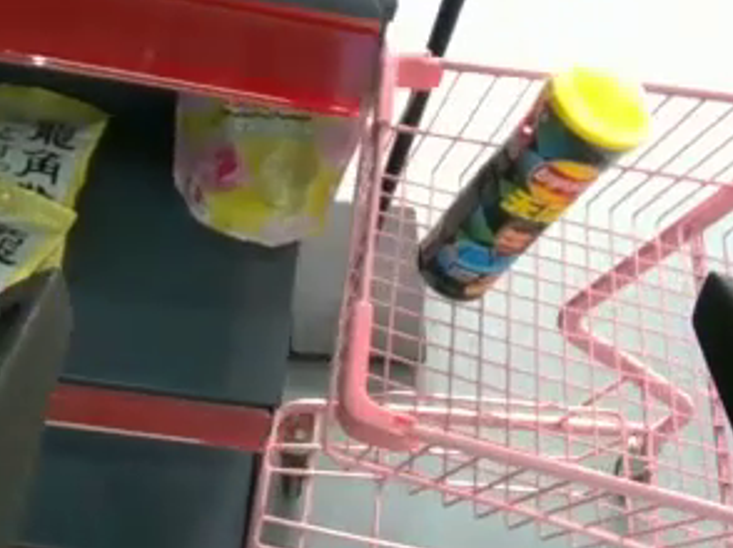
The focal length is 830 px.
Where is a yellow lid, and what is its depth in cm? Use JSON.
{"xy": [602, 110], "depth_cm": 48.1}
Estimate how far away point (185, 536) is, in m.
1.003
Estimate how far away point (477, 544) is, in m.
1.194
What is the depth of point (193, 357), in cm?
69.4
